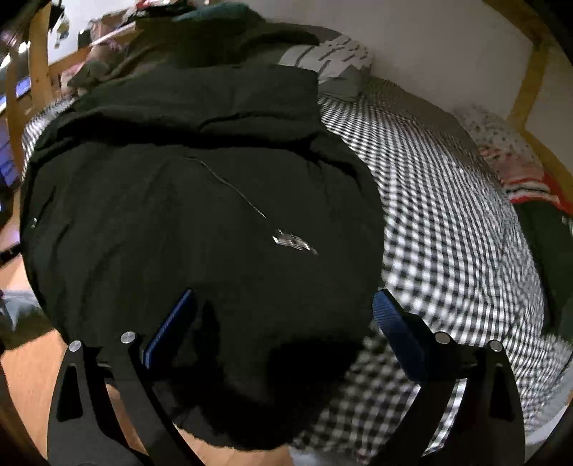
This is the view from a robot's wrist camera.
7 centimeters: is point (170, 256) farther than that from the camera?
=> Yes
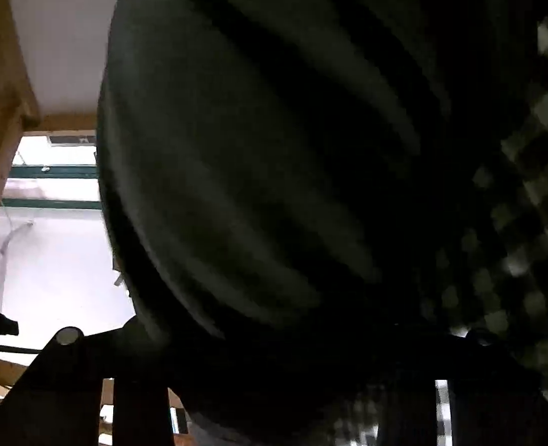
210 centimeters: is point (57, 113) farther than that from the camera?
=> No
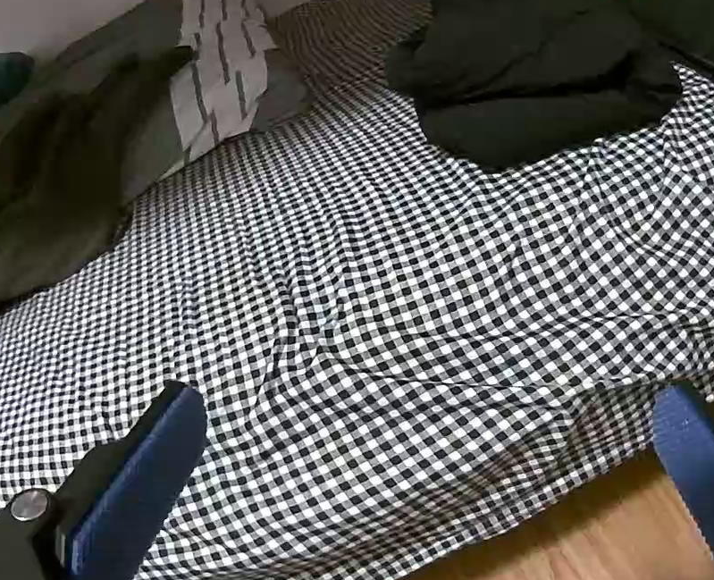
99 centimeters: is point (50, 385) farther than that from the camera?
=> No
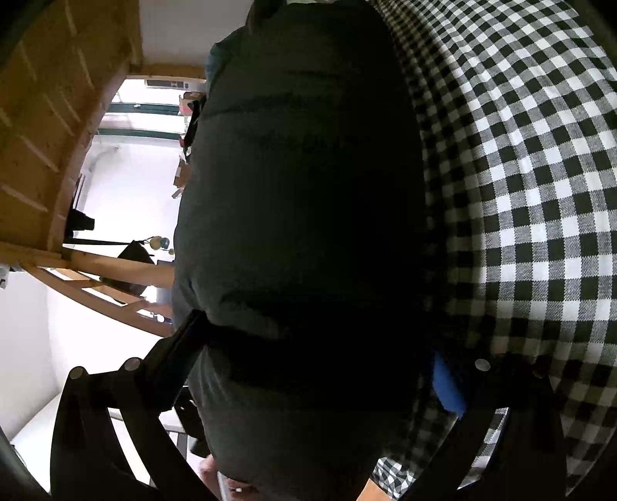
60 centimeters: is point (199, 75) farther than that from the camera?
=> Yes
